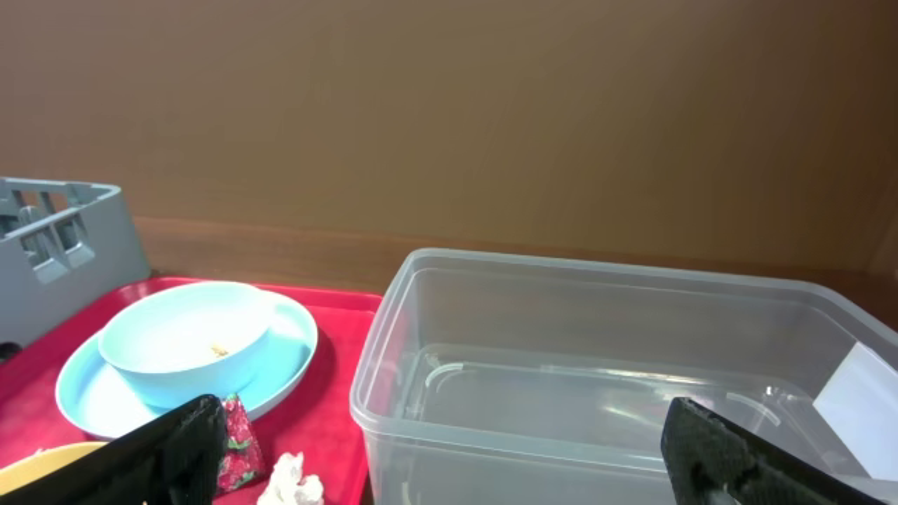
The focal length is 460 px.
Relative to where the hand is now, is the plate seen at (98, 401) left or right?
left
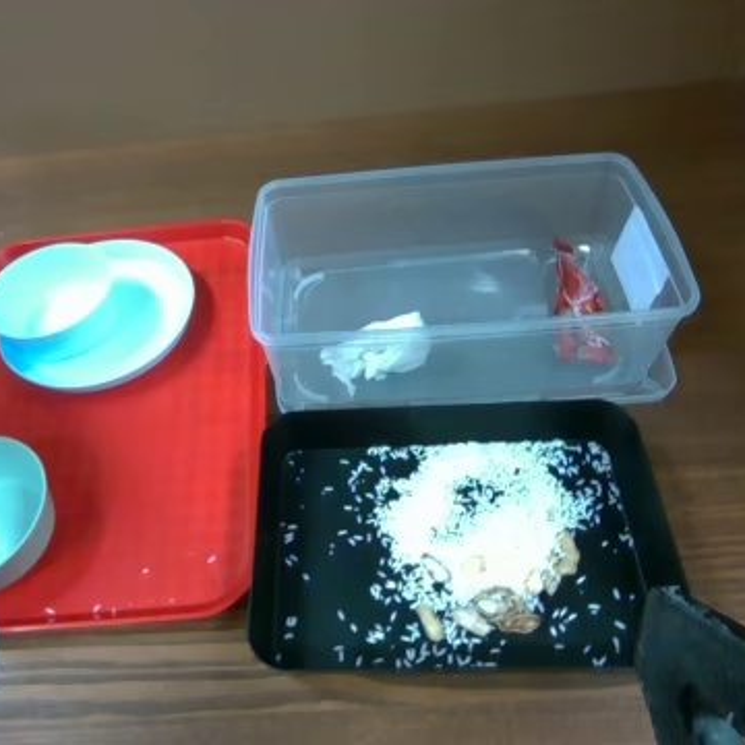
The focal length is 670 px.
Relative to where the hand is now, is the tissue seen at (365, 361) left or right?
right
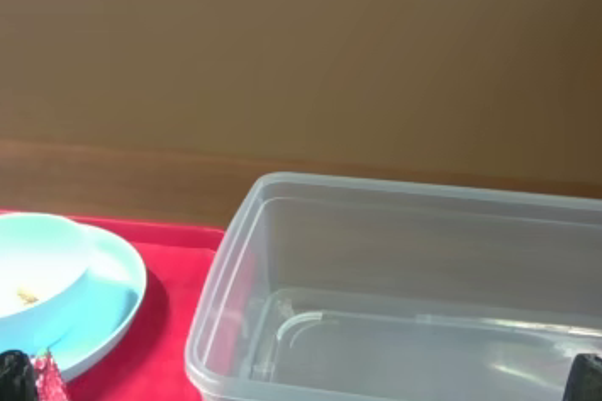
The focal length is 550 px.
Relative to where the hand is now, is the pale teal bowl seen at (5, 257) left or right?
left
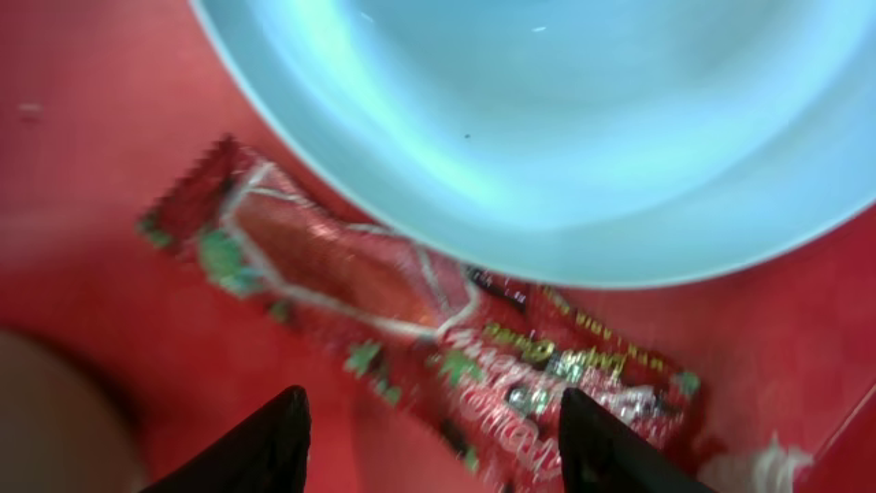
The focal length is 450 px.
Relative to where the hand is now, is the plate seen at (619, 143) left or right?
right
